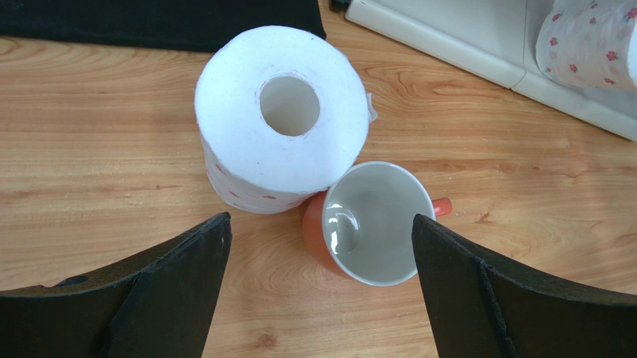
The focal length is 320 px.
Prompt: Please report the left/right offset of the mug at (370, 224) from the gripper.
a) right 4.3 centimetres
b) left 4.3 centimetres
Response: a

